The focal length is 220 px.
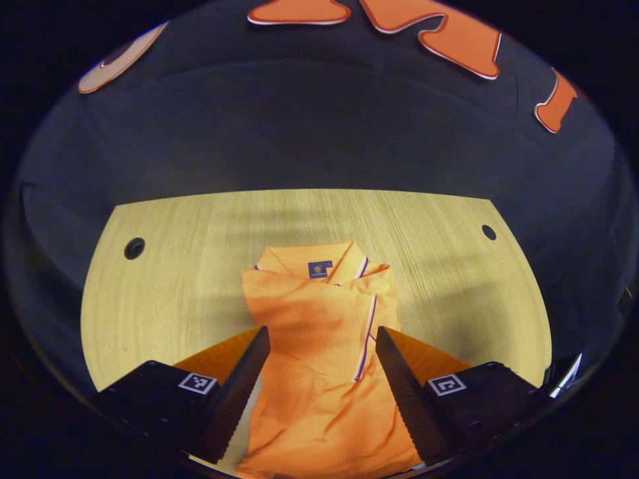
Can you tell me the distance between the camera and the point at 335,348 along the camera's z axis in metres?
0.260

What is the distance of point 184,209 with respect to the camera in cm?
40.5

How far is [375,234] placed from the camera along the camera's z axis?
402 millimetres

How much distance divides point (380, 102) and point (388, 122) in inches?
1.77

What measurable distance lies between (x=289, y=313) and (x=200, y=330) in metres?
0.149

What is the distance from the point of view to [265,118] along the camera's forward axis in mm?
287

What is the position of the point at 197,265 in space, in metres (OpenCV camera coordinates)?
(-0.218, 0.052, 0.333)

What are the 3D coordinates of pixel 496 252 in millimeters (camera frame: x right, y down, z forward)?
(445, 33, 397)

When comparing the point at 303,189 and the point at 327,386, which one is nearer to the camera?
the point at 327,386

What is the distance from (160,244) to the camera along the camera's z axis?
1.147ft

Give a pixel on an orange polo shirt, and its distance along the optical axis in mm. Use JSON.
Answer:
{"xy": [323, 346], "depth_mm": 261}

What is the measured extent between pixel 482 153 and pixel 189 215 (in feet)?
2.106

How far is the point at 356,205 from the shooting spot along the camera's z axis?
1.465 feet

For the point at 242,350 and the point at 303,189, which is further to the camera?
the point at 303,189

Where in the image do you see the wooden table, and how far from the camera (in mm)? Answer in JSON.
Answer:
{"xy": [176, 266], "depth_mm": 326}

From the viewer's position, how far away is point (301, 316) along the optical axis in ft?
0.944

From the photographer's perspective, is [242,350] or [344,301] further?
[344,301]

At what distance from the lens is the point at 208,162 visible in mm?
350

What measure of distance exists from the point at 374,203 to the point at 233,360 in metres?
0.432
